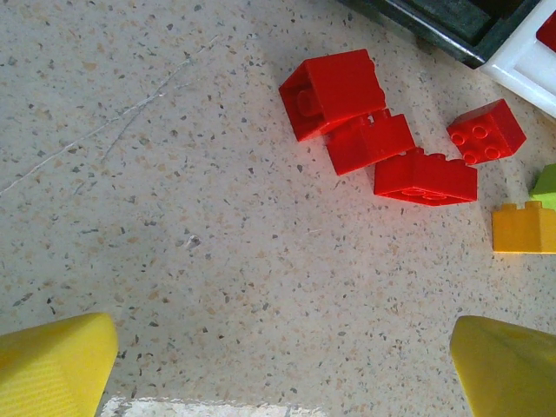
1. Looking at this photo, what's the depth of the surface at (40,321)? [cm] No need to be exact. Answer in a sentence.
The distance from the camera to the surface at (40,321) comes out to 13 cm.
2. From the camera, how far is the white bin at (530,61)? [cm] No need to be exact. Answer in a sentence.
The white bin at (530,61) appears at a camera distance of 21 cm.
3. Tell me the depth offset from the surface at (27,50) to the surface at (340,144). [cm] No need to be exact. Answer in a sentence.
Behind the surface at (27,50), at a greater camera distance, sits the surface at (340,144), by 4 cm.
4. How far back from the lens is the surface at (227,207)? [cm] No need to be exact. Answer in a sentence.
Judging by eye, the surface at (227,207) is 17 cm from the camera.
5. How far back from the lens is the surface at (330,288)? [cm] No need to be exact. Answer in a sentence.
The surface at (330,288) has a depth from the camera of 18 cm.
6. Could you estimate how far the surface at (231,189) is from the camera? [cm] No need to be exact. Answer in a sentence.
The picture puts the surface at (231,189) at a depth of 17 cm.
